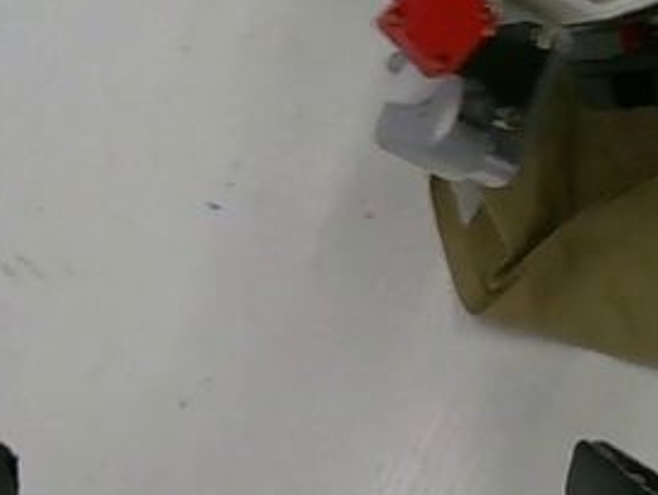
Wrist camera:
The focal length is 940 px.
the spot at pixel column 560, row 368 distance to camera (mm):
318
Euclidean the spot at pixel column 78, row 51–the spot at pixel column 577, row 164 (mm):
212
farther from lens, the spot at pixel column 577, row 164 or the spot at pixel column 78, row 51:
spot at pixel column 78, row 51
